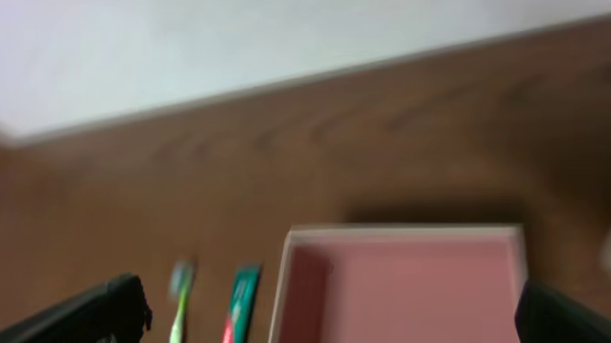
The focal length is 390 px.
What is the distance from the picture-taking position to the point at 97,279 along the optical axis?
0.586 m

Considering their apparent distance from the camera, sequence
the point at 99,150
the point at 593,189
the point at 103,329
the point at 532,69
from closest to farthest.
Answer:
the point at 103,329, the point at 593,189, the point at 532,69, the point at 99,150

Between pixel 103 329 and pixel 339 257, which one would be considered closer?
pixel 103 329

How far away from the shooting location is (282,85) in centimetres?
58.7

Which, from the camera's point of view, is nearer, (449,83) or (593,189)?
(593,189)

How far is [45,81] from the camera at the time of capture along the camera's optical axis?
0.692m

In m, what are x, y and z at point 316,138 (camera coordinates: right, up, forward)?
(0.016, 0.043, 0.509)

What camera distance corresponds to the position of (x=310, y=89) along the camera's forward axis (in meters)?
0.554

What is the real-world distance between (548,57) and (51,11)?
62.3cm

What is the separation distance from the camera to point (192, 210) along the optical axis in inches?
21.97

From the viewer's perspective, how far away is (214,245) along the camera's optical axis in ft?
1.673

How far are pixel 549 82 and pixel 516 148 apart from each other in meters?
0.085

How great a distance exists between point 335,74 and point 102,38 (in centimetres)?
33.9

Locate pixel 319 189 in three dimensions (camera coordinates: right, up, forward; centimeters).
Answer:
(1.7, -2.2, 47.2)

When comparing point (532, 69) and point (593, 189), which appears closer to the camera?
point (593, 189)

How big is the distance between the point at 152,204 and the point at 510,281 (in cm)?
49.7

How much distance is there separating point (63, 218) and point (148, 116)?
0.230 m

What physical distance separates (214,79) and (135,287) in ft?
1.804

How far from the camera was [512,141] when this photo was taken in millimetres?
387

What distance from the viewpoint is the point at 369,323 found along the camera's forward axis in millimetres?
375

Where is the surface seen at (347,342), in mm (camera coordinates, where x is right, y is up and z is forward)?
(42, -167, 376)

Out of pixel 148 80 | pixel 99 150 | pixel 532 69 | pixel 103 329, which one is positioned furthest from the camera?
pixel 99 150

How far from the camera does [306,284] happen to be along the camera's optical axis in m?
0.371
